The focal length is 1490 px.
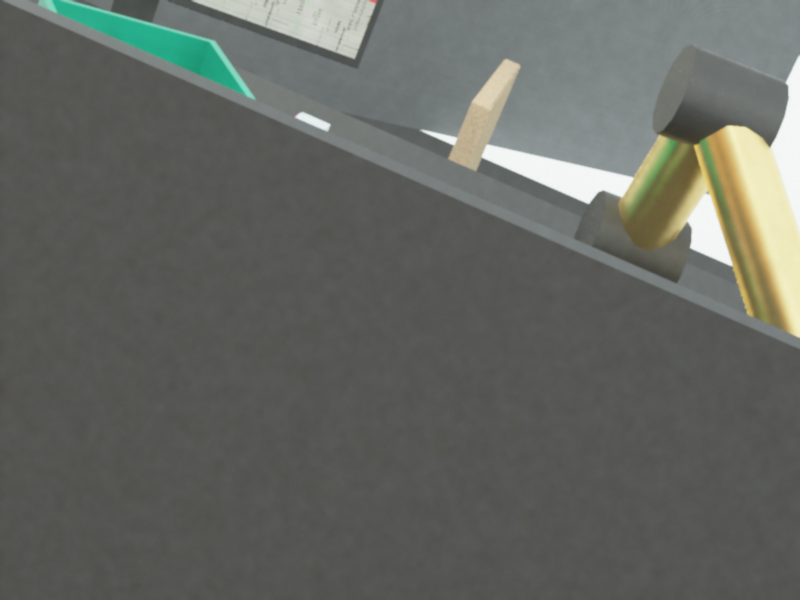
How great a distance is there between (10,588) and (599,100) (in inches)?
219.41

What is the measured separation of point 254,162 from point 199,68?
0.924 m

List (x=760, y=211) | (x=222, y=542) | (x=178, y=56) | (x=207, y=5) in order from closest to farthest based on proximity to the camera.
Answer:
(x=222, y=542), (x=760, y=211), (x=178, y=56), (x=207, y=5)

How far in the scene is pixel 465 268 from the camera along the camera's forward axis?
2.586 feet

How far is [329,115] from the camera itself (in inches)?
87.89

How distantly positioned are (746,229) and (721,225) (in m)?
0.032

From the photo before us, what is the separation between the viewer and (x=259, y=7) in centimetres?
193.8

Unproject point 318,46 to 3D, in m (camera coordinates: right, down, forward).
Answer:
(-0.108, -0.335, 1.967)

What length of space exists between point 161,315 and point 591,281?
240 mm

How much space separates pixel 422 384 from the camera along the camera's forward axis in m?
0.813

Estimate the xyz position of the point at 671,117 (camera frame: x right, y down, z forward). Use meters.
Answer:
(0.250, -0.168, 1.369)

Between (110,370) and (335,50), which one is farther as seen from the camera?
(335,50)

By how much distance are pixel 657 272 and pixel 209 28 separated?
13.306 feet

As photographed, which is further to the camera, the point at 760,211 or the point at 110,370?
the point at 760,211

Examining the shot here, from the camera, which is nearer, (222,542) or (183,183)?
(183,183)

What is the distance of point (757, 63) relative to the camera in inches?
258.46

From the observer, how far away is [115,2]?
1.929m

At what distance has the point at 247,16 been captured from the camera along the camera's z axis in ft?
6.371

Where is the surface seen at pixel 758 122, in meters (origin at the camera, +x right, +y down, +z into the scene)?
(0.329, -0.163, 1.364)

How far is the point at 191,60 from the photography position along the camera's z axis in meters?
1.676

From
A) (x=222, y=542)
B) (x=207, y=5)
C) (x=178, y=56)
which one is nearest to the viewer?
(x=222, y=542)

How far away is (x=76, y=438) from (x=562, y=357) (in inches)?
11.33

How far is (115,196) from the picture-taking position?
81.3cm
